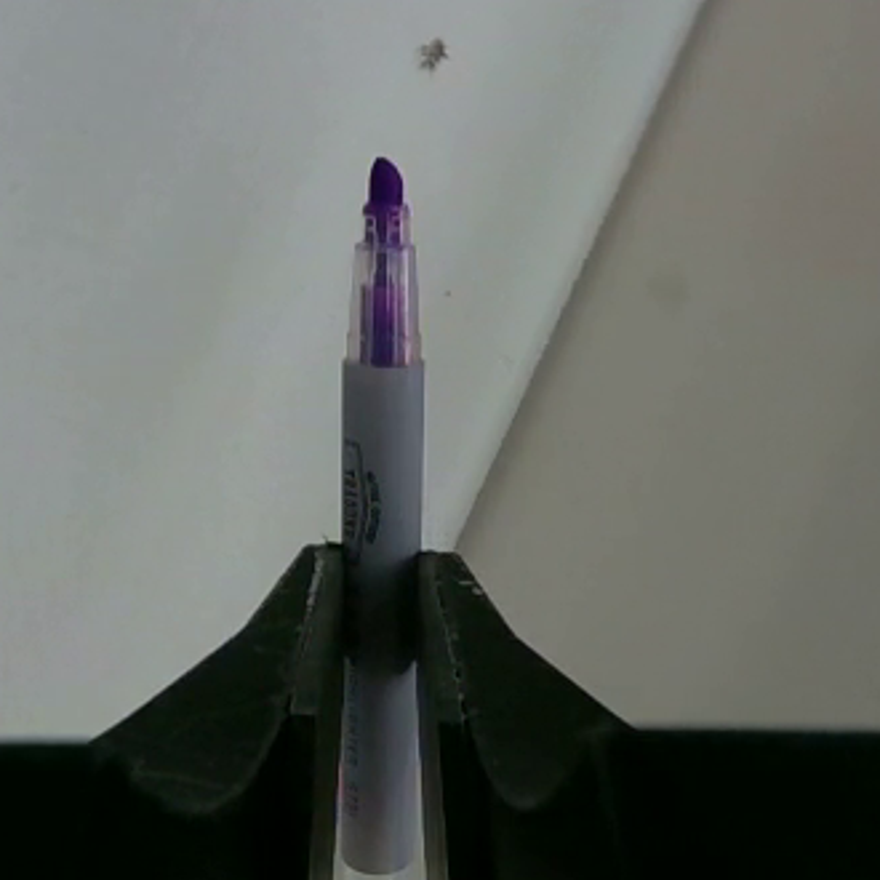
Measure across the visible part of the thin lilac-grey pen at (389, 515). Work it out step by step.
Real size ≈ 1.0 cm
Opposite edges: (344, 515), (419, 516)
Size in pixels = √((419 - 344)² + (516 - 515)²) = 75 px
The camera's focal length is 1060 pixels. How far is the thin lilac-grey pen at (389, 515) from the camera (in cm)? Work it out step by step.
Distance = focal length · real size / size in pixels = 1060 · 1.0 / 75 = 14.1 cm
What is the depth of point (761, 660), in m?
0.612
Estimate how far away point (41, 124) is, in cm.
32.3
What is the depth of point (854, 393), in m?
0.624
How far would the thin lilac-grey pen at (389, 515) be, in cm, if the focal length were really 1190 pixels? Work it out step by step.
Distance = focal length · real size / size in pixels = 1190 · 1.0 / 75 = 15.9 cm
